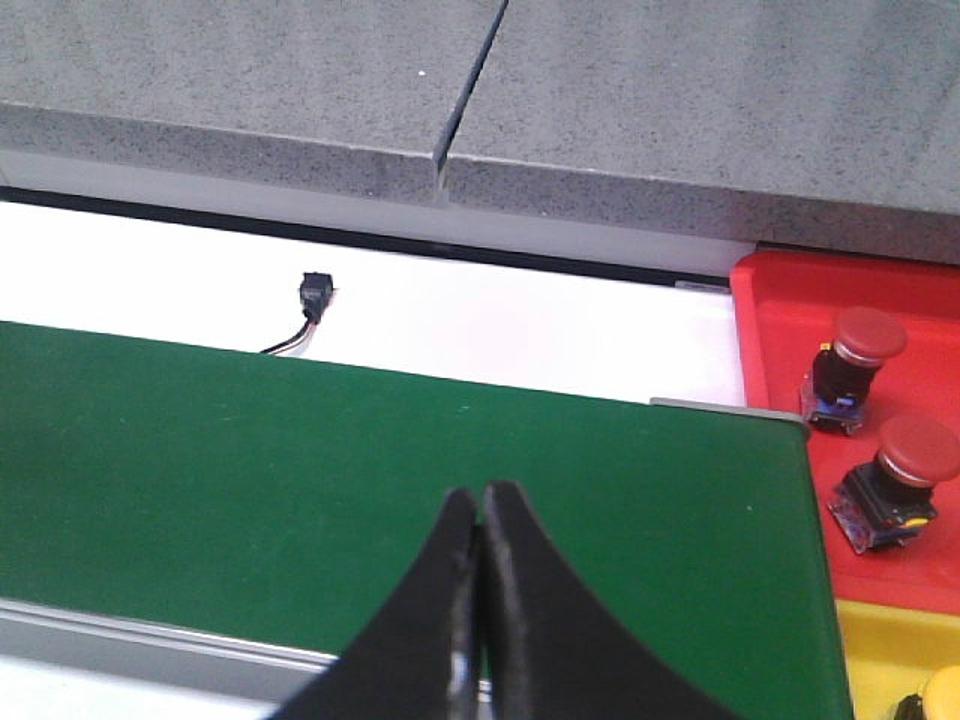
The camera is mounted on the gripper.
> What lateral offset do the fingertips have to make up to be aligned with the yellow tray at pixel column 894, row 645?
right: 19.4cm
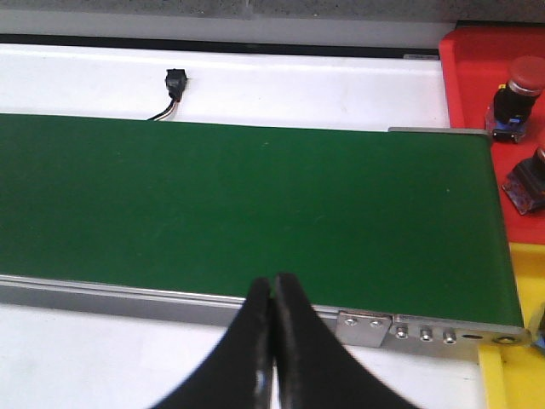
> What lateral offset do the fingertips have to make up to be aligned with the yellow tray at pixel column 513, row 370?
right: 16.9cm
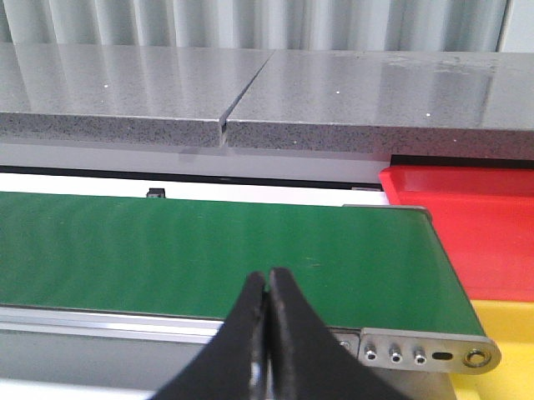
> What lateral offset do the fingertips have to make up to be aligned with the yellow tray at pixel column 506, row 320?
right: 18.5cm
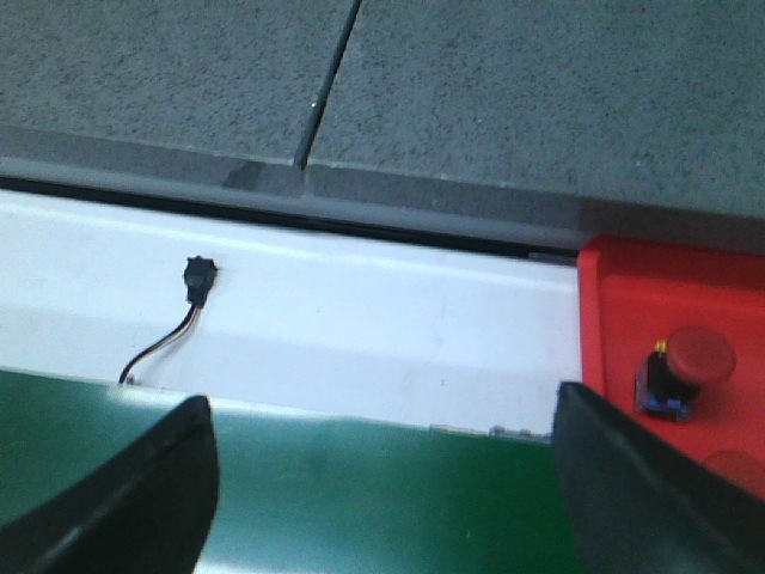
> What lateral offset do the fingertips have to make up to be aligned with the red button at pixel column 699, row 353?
right: 18.4cm
